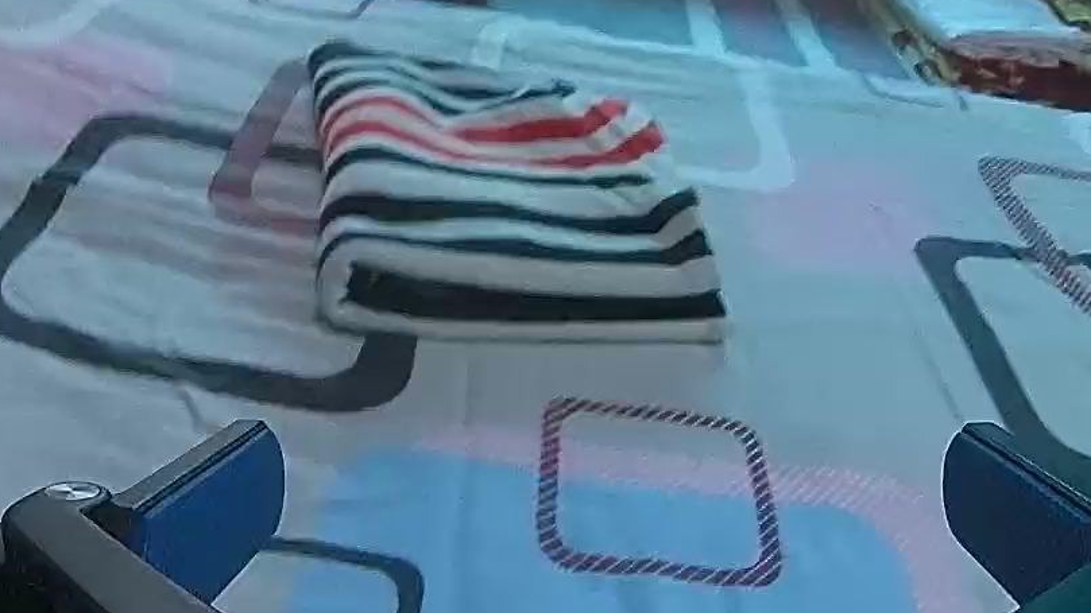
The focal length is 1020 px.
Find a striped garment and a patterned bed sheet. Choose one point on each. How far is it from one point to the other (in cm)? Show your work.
Striped garment: pixel (503, 202), depth ≈ 56.8 cm
Patterned bed sheet: pixel (888, 202), depth ≈ 76.0 cm
Difference in the image plane ≈ 27.0 cm
Depth difference = 76.0 − 56.8 = 19.2 cm
Straight-line distance = √(difference in the image plane² + depth difference²) = √(27.0² + 19.2²) = 33.1 cm
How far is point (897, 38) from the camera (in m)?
2.041
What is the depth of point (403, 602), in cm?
37.1
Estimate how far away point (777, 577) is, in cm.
42.2
